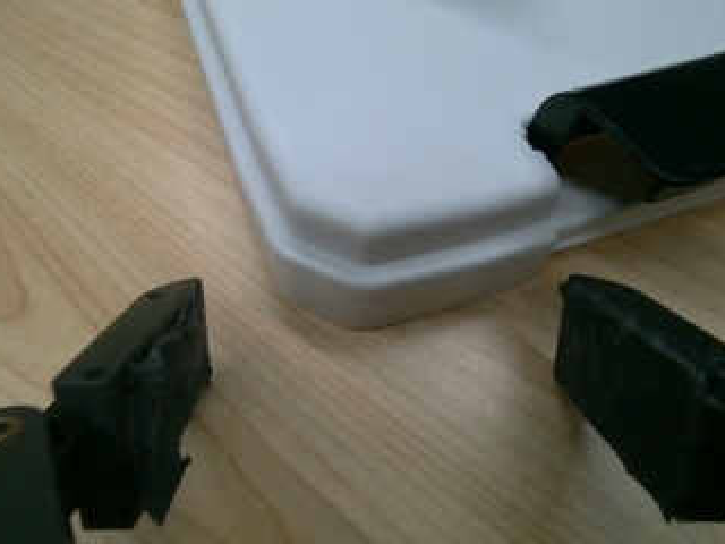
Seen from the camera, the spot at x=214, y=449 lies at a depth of 9.7 cm.
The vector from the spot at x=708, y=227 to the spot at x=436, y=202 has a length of 8.3 cm.
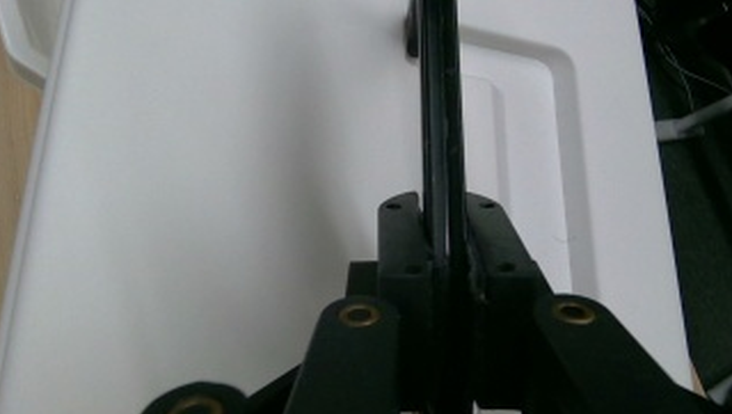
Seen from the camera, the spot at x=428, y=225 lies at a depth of 9.2 cm.
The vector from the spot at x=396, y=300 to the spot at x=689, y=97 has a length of 187.6 cm.
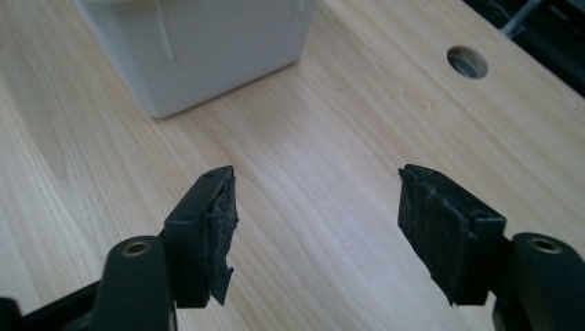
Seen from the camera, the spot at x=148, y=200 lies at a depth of 21.7 cm.
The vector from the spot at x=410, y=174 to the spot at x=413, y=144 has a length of 20.1 cm.
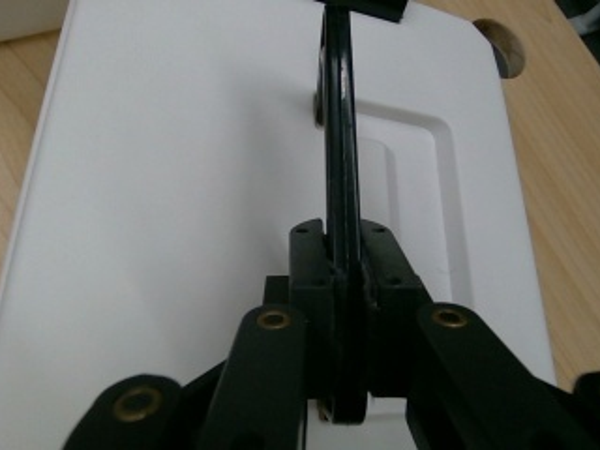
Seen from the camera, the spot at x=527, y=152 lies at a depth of 26.7 cm.
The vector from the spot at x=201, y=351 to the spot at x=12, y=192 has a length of 11.7 cm.
